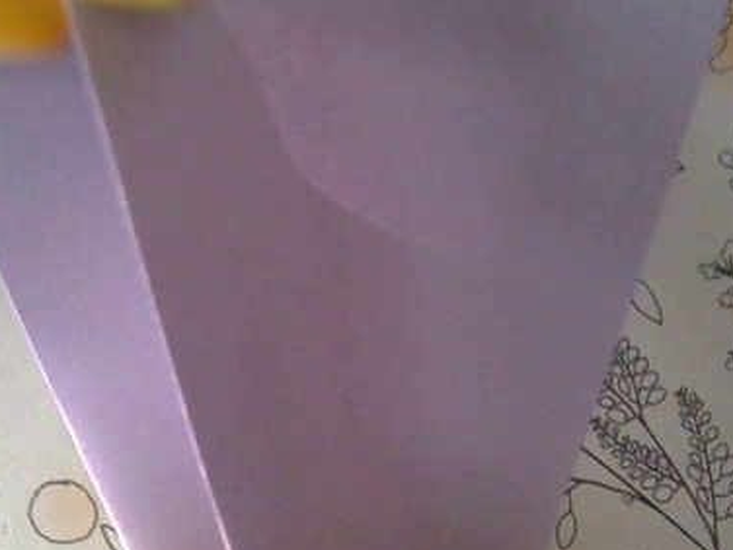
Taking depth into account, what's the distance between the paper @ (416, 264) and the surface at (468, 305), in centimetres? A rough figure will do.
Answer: Approximately 1 centimetre.
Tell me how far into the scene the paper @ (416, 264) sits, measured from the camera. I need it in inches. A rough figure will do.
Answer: Approximately 4 inches.
